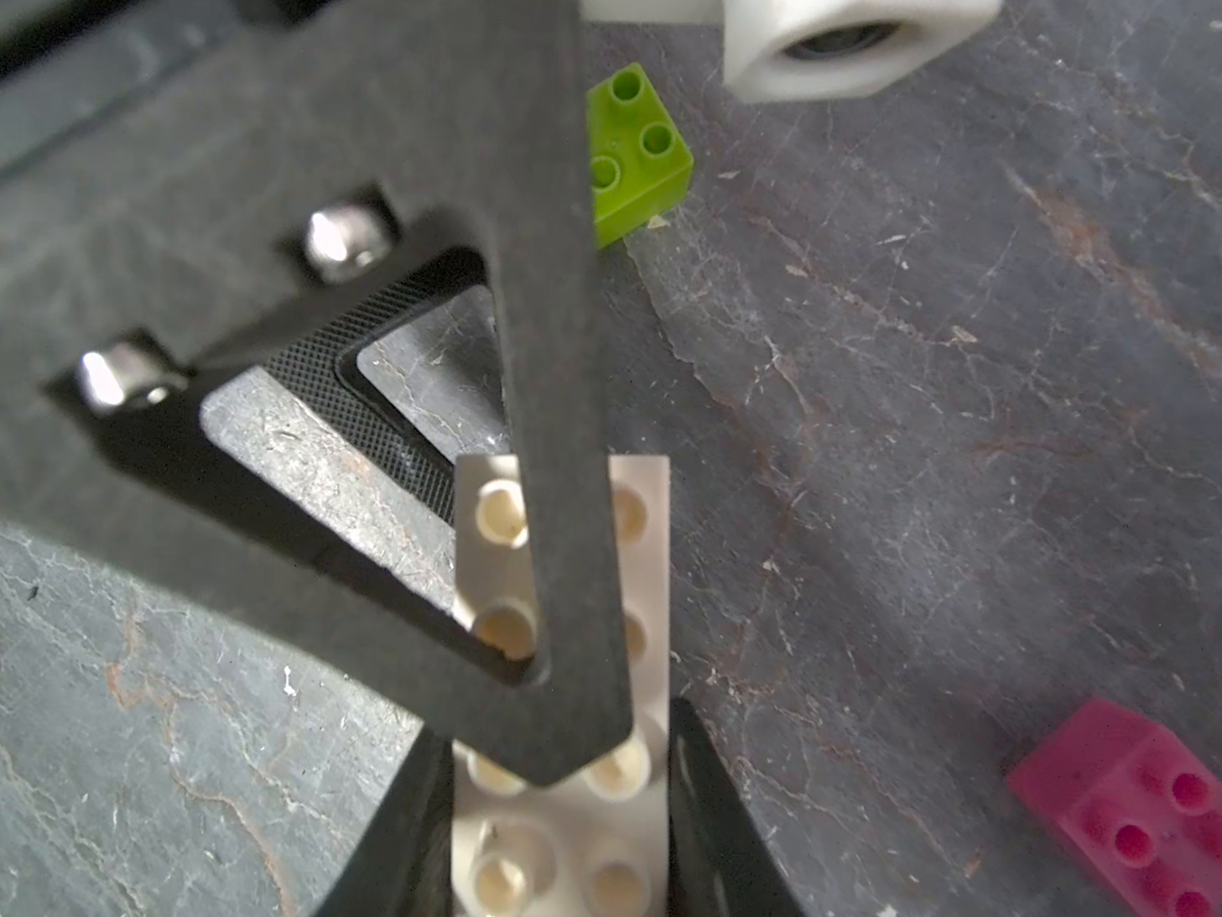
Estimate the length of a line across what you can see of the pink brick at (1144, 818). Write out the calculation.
Actual span ≈ 3.2 cm
Opposite edges: (1095, 869), (1201, 762)
Apparent span = sqrt((1201 - 1095)^2 + (869 - 762)^2) = 151 px
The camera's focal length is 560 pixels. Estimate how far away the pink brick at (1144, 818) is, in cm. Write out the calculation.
Depth = focal length * actual span / apparent span = 560 * 3.2 / 151 = 11.9 cm
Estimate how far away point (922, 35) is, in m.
0.072
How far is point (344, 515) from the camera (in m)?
0.171
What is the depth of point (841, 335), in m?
0.159
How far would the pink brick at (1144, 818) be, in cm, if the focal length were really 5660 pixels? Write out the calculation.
Depth = focal length * actual span / apparent span = 5660 * 3.2 / 151 = 119.9 cm
